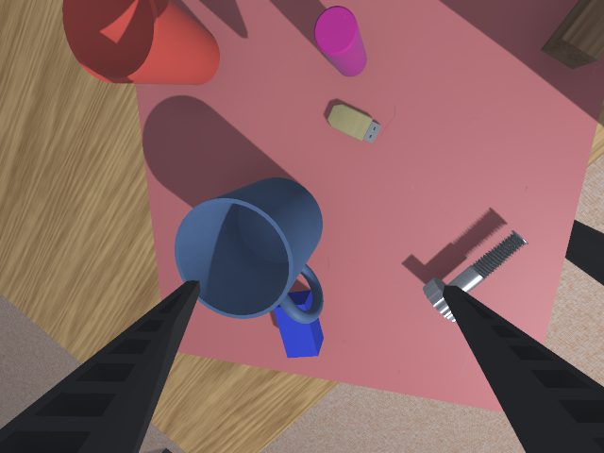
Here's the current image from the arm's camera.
Depth-wise, how much farther is the block at [298, 333] than the bolt at [473, 273] in centimeters?
5.1 cm
Depth-wise, how much farther is the plug at [353, 123] than the cylinder at [341, 40] in centimeters?
8.8 cm
Depth-wise, how much farther is the mug at [252, 249] than the cup at [128, 38] in centimeters?
7.8 cm
In this photo, does the surface at [107, 280] lie less than 20 cm from the point the shot was taken from? Answer yes or no.
no
distance camera the surface at [300, 9]
(in centimeters)
27.7 cm
How far off is the surface at [378, 397] from whoever took this picture in centimeters?
146.3 cm
